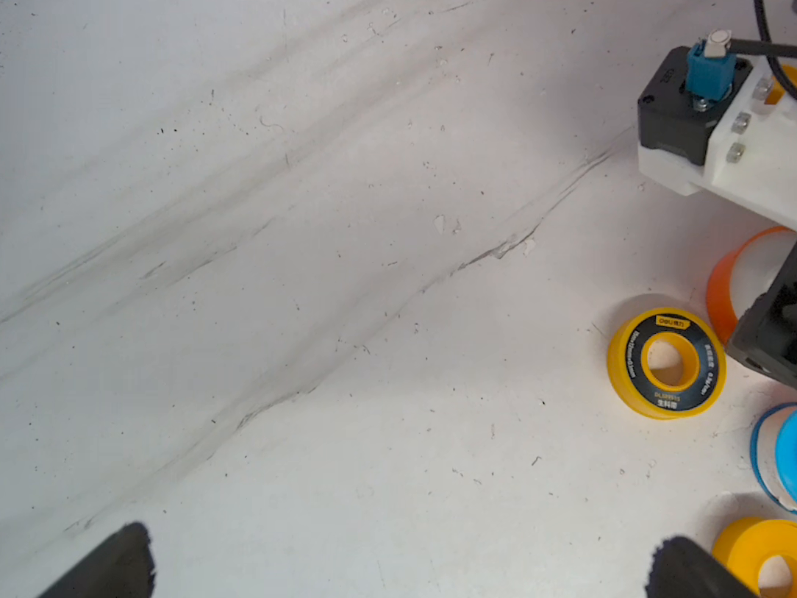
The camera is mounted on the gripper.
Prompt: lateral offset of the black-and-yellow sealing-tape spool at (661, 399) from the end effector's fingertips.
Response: Right: 125 mm

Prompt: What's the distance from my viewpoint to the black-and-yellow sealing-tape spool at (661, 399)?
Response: 254 mm

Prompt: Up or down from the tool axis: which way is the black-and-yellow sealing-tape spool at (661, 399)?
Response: Down

